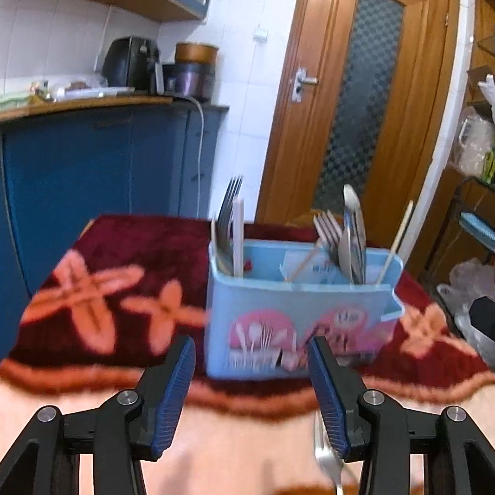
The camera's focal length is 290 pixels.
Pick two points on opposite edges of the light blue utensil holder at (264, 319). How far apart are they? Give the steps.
Real span ≈ 12.5 cm
Edge pixels: (302, 377), (306, 243)
Span in pixels = √((306 − 302)² + (377 − 243)²) = 134 px
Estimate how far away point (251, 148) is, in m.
1.475
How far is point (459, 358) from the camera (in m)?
0.296
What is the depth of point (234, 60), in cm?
124.1
